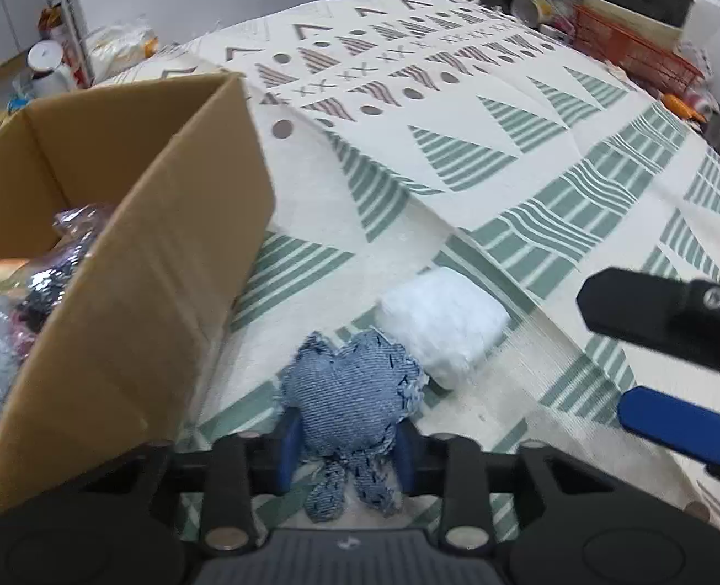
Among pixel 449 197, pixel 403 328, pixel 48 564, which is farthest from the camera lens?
pixel 449 197

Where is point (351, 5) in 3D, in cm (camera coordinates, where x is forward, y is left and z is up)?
(42.4, 0.7, 36.2)

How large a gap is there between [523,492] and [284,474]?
59mm

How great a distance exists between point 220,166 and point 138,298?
0.064m

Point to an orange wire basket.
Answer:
(628,60)

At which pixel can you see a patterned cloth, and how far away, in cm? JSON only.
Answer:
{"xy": [544, 184], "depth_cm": 25.5}

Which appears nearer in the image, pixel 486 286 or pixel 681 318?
pixel 681 318

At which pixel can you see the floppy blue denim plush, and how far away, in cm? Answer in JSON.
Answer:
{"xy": [348, 393], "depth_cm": 13.7}

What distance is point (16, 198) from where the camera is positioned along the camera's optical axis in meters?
0.176

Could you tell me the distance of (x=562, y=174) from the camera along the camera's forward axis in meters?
0.263

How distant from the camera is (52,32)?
3.427 ft

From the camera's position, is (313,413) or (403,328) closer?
(313,413)

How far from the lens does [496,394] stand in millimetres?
167

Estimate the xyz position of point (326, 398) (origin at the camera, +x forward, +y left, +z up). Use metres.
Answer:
(0.138, 0.012, -0.036)

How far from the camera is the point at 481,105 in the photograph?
307 millimetres

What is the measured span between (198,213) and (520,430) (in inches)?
6.05

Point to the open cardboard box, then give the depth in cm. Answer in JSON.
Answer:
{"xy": [142, 305], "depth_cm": 10.7}

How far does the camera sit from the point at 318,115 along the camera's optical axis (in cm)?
29.2

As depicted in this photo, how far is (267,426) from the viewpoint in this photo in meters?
0.157

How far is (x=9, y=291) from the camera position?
0.123m

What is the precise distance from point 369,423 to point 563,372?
0.098m
